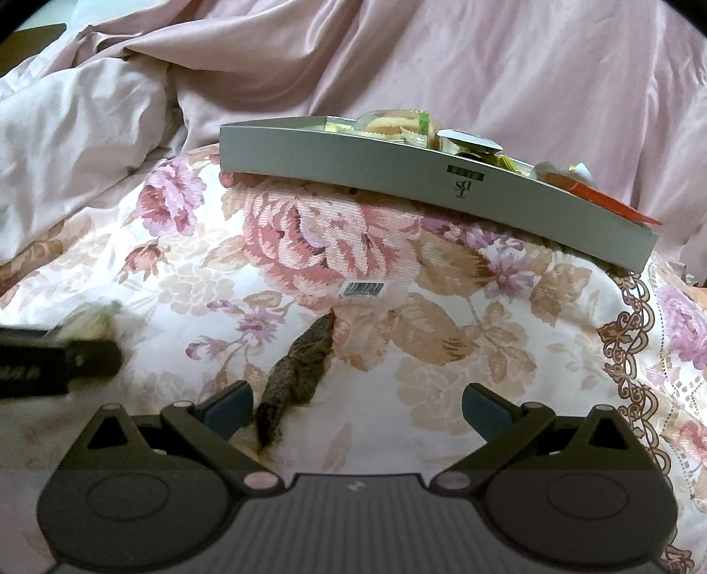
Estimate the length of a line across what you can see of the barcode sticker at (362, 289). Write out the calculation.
Actual size ≈ 2.8 cm
Edge pixels: (342, 289), (382, 289)
Apparent size = 382 - 342 = 40 px
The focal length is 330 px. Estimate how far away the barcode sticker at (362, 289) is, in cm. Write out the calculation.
Distance = focal length * actual size / apparent size = 330 * 2.8 / 40 = 23.1 cm
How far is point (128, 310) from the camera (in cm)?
18.1
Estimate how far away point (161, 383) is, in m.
0.145
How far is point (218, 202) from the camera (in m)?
0.256
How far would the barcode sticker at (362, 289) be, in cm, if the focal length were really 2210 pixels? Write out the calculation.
Distance = focal length * actual size / apparent size = 2210 * 2.8 / 40 = 154.7 cm
